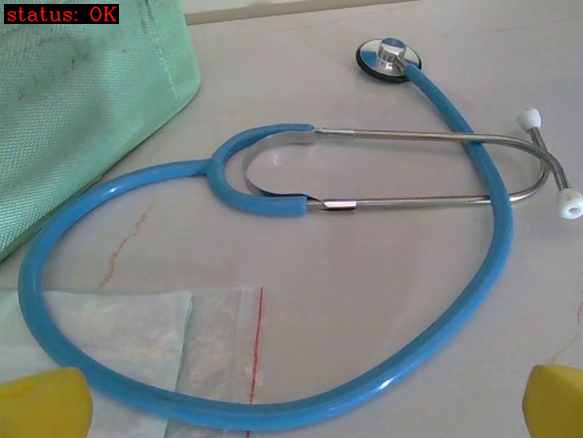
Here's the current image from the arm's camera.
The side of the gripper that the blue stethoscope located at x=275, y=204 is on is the left.
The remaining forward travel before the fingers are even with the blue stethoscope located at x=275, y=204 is 0.130 metres.
